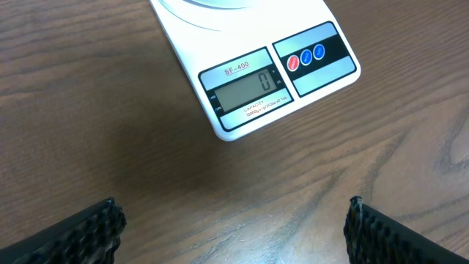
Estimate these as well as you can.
how far left right up down to get on the scale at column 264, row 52
Answer:
Right: 0.025m, up: 0.043m
What is the forward (approach-axis) distance from the jaw tips to the scale?
Answer:
0.149m
